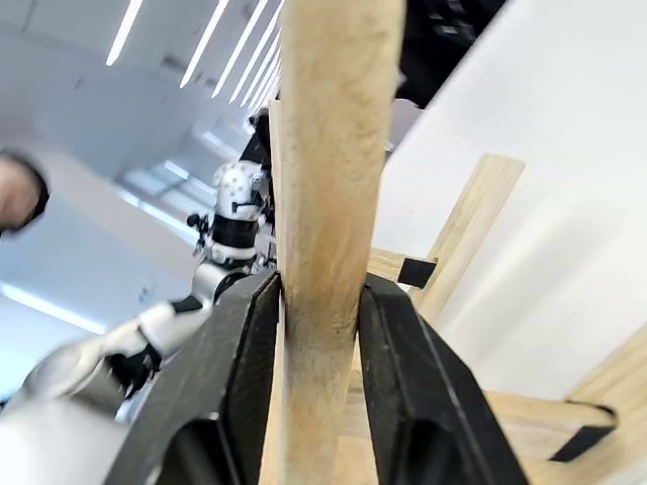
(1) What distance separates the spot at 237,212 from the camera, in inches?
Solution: That's 16.0 in.
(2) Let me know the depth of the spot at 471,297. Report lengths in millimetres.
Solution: It's roughly 287 mm from the lens.
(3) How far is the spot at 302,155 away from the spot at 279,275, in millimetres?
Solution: I'd say 37 mm.
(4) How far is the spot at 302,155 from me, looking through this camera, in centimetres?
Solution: It's about 6.8 cm away.
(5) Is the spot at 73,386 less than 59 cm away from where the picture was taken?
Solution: yes
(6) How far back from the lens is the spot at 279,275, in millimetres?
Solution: It's roughly 91 mm from the lens.
